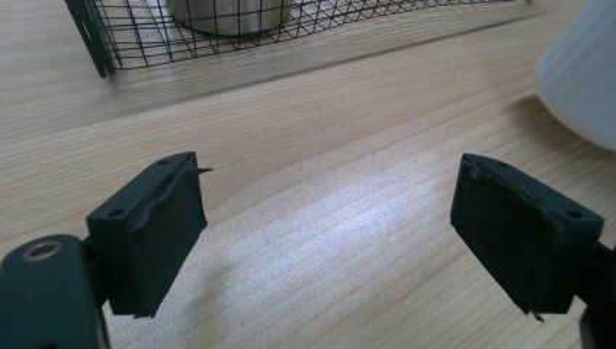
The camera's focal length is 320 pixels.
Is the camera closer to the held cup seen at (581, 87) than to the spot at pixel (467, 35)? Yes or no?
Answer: yes
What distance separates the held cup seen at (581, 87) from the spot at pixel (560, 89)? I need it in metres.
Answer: 0.010 m
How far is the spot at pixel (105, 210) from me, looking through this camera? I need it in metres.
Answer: 0.067 m
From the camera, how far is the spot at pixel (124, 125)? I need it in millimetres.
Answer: 156 mm
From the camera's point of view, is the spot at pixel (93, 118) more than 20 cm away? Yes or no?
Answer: no
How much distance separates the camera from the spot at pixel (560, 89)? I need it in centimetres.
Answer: 16.4 cm
